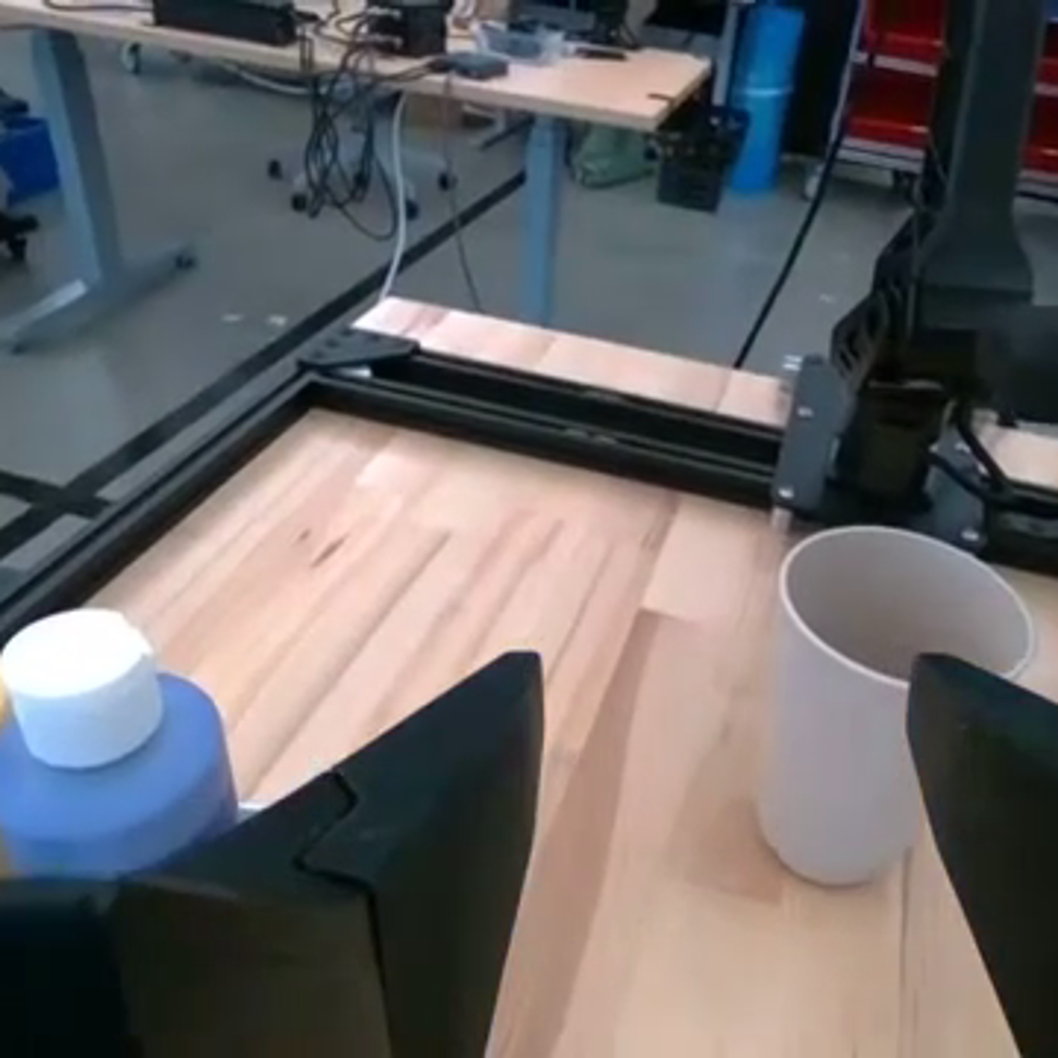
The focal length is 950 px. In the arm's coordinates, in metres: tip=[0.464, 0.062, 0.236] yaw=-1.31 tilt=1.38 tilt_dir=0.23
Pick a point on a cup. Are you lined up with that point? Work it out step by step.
Cup: pixel (880, 700)
Going straight down, the gripper lands: below the image
Error right in the image: about 0.075 m
Error up in the image: about 0.139 m
Image right, in the arm's axes = (cos(yaw), sin(yaw)) = (cos(-1.31), sin(-1.31)) = (0.258, -0.966)
Image up, in the arm's axes = (-sin(yaw), cos(yaw)) = (0.966, 0.258)
Move = error right * image right + error up * image up = 0.075 * (0.258, -0.966) + 0.139 * (0.966, 0.258) = (0.154, -0.037) m
Goal = tip + move = (0.464, 0.062) + (0.154, -0.037) = (0.618, 0.025) m
Length of the move = sqrt(0.154^2 + (-0.037)^2) = 0.158 m
Lined up (within 0.02 m)? 0.158 >= 0.02, so no
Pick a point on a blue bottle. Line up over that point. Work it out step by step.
Blue bottle: pixel (110, 747)
Going straight down, the gripper lands: below the image
Error right in the image: about -0.114 m
Error up in the image: about 0.064 m
Image right, in the arm's axes = (cos(yaw), sin(yaw)) = (cos(-1.31), sin(-1.31)) = (0.258, -0.966)
Image up, in the arm's axes = (-sin(yaw), cos(yaw)) = (0.966, 0.258)
Move = error right * image right + error up * image up = -0.114 * (0.258, -0.966) + 0.064 * (0.966, 0.258) = (0.032, 0.127) m
Goal = tip + move = (0.464, 0.062) + (0.032, 0.127) = (0.496, 0.189) m
Length of the move = sqrt(0.032^2 + 0.127^2) = 0.131 m
Lined up to begin with (within 0.02 m)? 0.131 >= 0.02, so no
